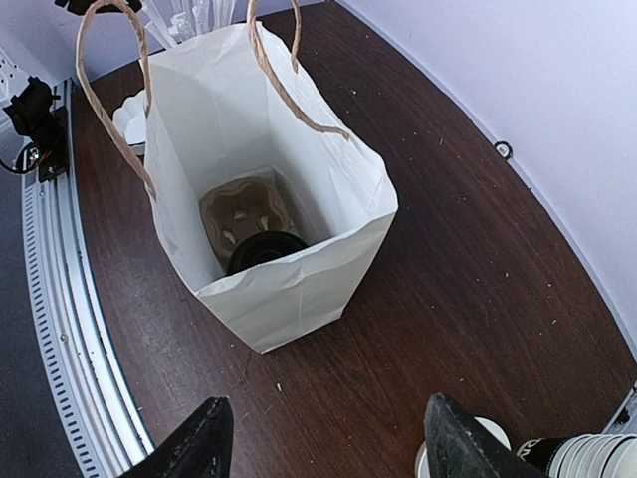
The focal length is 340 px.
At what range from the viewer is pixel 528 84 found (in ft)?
1.51

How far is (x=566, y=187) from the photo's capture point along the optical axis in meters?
0.48

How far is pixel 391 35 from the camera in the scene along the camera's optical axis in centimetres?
69.1

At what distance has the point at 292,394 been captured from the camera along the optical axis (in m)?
0.37

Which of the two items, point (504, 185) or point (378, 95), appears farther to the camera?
point (378, 95)

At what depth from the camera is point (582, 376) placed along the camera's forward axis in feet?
1.28

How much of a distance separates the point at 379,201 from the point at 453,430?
140mm

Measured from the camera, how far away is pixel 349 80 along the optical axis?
0.60 metres

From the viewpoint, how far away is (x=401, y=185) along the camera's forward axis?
0.51 metres

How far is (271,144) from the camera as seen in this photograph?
1.304 ft

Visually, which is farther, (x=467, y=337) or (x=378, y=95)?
(x=378, y=95)

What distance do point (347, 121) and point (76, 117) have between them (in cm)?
55.5

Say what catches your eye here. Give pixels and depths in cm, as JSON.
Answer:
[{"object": "bag", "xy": [289, 289], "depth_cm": 20.1}, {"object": "cardboard carrier", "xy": [239, 214], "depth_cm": 46.5}, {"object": "takeout coffee", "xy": [264, 249], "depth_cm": 32.2}]

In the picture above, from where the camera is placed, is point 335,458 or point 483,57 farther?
point 483,57

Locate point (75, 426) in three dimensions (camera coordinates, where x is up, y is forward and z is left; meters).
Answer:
(-0.256, 0.318, 0.334)

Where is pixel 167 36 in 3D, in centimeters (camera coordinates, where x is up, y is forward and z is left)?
(29.6, 40.3, 23.1)

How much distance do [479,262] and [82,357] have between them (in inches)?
22.90

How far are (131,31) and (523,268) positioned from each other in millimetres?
924
